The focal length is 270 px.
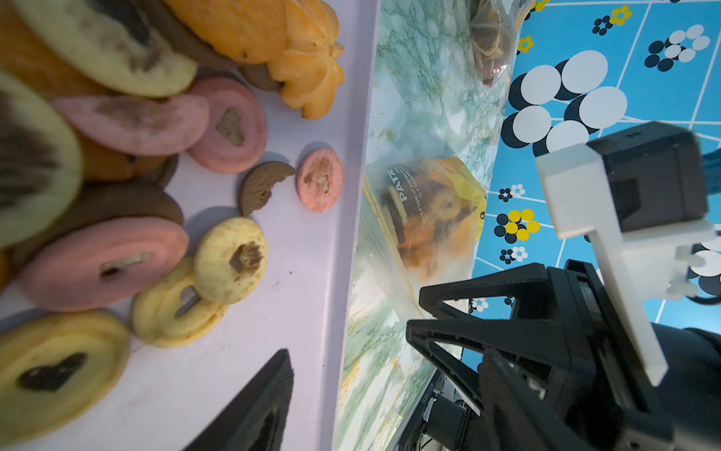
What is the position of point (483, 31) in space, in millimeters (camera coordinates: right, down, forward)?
(136, -201, 276)

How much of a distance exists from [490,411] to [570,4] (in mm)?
772

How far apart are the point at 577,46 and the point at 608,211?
669 millimetres

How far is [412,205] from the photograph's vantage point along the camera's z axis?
0.21 metres

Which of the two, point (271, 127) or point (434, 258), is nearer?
point (271, 127)

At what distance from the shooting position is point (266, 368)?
3.38 inches

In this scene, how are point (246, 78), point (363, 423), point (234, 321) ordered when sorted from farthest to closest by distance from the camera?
point (363, 423), point (234, 321), point (246, 78)

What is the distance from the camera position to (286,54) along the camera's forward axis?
9.5cm

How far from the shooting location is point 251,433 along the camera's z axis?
0.07m

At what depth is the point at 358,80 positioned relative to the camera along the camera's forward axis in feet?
0.48

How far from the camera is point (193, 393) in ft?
0.39

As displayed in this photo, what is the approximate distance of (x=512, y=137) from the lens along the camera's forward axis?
0.62 meters

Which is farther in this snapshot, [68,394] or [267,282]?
[267,282]

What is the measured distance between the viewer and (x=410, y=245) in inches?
8.88

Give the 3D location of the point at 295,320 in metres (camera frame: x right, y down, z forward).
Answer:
(-0.036, 0.050, 0.159)

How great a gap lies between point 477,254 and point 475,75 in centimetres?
48.5

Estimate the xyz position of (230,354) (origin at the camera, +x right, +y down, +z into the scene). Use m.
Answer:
(-0.059, 0.054, 0.129)

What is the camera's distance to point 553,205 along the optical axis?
102 millimetres

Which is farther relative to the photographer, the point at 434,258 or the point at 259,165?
the point at 434,258

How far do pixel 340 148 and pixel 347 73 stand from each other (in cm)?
3.8

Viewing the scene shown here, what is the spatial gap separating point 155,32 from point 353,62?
10.1 centimetres

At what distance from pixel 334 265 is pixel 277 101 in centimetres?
9.7

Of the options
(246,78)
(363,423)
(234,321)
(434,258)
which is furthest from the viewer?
(363,423)
